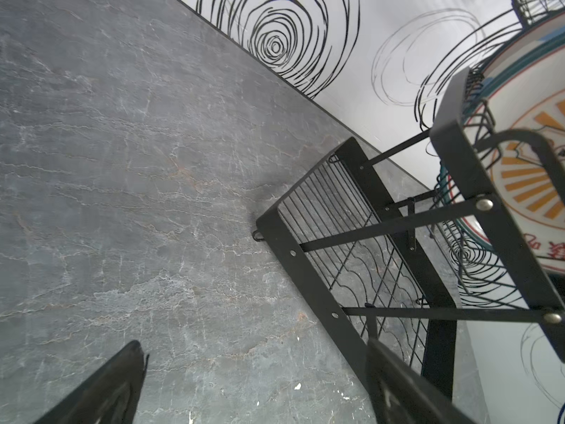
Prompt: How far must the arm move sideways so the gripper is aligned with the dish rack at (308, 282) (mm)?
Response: 69 mm to the right

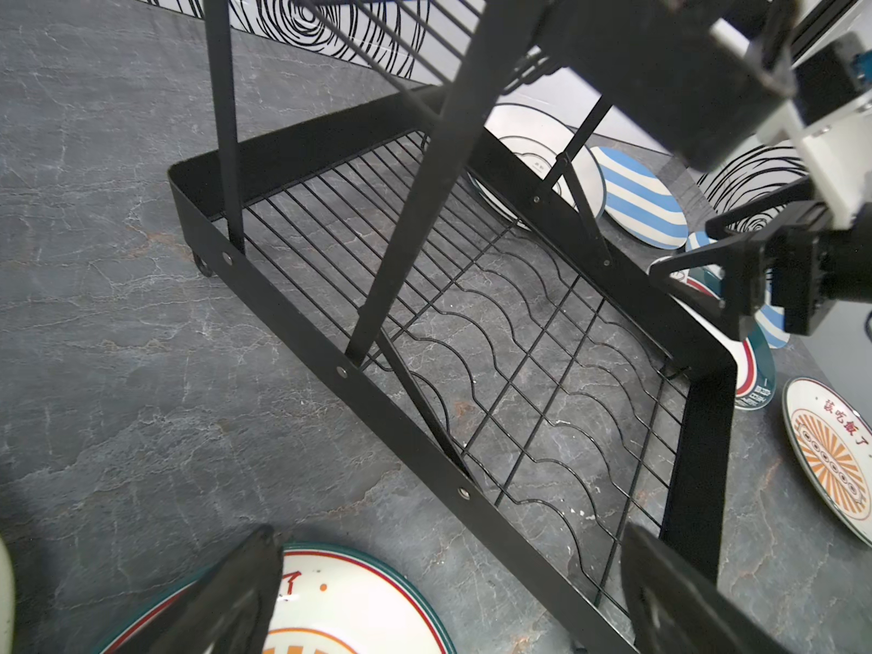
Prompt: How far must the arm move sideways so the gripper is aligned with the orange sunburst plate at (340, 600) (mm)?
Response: 61 mm to the left

